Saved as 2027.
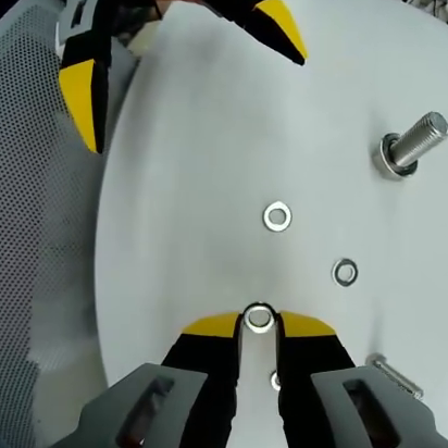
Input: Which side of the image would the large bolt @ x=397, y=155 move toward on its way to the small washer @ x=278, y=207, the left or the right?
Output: left
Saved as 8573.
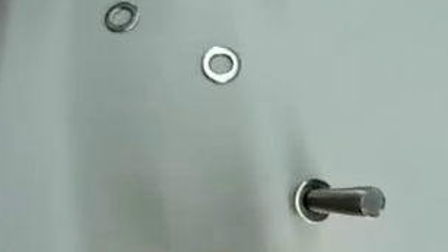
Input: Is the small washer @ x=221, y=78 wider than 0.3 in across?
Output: yes
